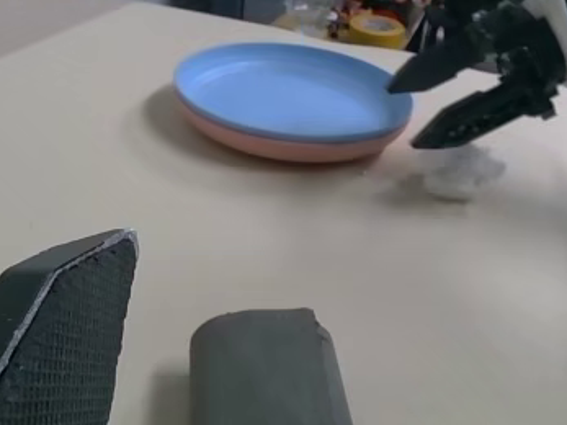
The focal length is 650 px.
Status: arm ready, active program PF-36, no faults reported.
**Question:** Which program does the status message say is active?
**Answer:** PF-36

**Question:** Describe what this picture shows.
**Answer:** A blue plate sits on top of a pink one on a pale table, with a crumpled white scrap beside them, dark gripper fingers at the bottom and another dark gripper reaching in from the upper right.

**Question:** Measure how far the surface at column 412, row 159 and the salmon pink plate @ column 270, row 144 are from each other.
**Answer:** 11.8 cm

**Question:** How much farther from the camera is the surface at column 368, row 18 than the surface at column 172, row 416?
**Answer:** 103.0 cm

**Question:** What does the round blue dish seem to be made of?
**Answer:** Plastic

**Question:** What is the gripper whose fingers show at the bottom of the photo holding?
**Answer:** Nothing

